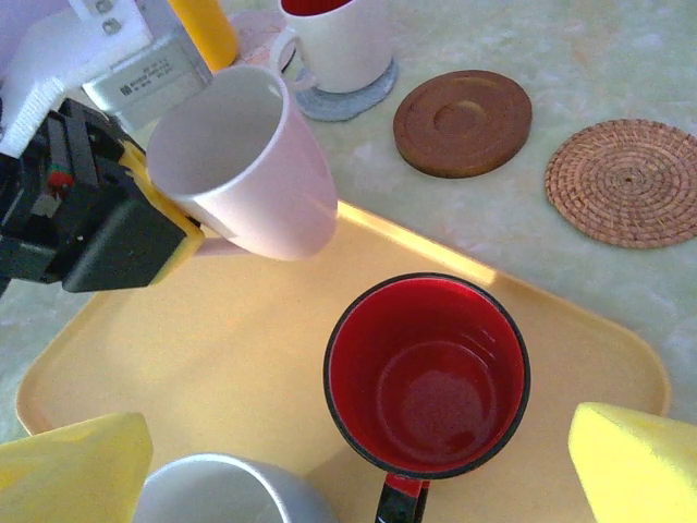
1. Counting everything to the gripper's right as seen by the camera, is the red mug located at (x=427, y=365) one of the things counted?
Yes.
2. In a sideways sweep starting at the far right edge of the camera view, does the gripper line up with the red mug after or before its current spot?
Before.
